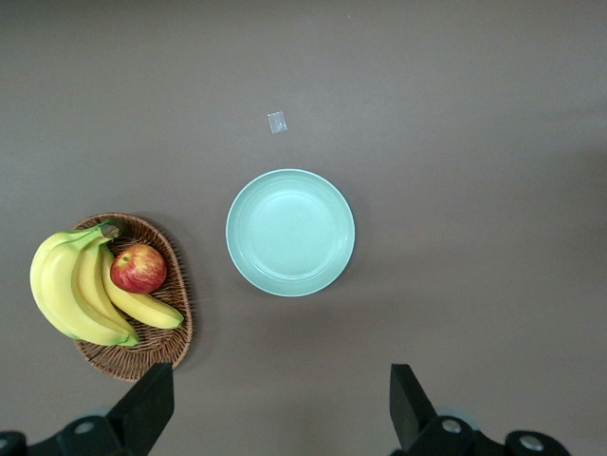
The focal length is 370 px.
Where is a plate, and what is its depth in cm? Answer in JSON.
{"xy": [289, 227], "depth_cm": 58.2}
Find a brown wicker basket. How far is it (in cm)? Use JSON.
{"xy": [161, 346], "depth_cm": 61.7}
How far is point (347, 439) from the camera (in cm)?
63.3
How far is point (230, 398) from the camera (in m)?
0.634
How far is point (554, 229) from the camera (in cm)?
56.4
